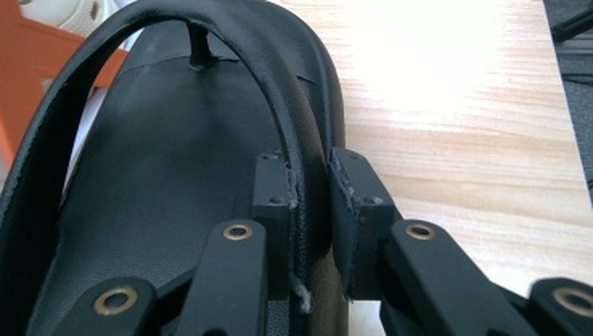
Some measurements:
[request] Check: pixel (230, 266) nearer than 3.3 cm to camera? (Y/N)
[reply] N
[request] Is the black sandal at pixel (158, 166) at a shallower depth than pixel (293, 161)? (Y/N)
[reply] N
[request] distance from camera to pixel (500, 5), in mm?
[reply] 259 mm
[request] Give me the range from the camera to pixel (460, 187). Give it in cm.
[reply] 19.4 cm
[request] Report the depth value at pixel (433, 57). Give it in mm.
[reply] 243 mm
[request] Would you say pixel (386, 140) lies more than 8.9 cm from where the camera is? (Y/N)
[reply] Y
